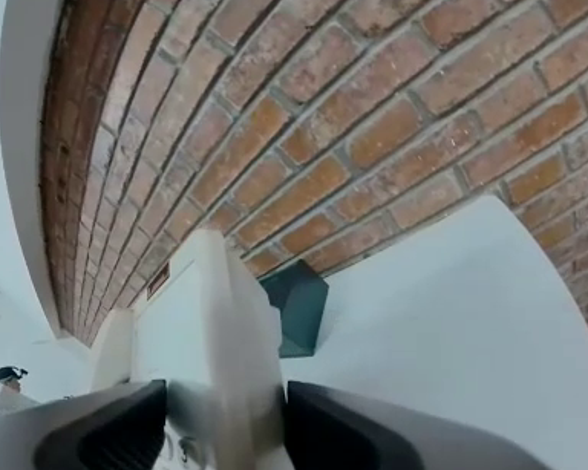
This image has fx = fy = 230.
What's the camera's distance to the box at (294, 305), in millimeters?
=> 340
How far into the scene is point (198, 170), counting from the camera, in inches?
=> 14.9
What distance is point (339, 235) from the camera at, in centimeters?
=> 40.6
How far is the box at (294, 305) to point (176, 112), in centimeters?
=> 35.7
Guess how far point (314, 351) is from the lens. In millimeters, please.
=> 326
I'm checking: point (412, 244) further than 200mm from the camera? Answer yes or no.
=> yes
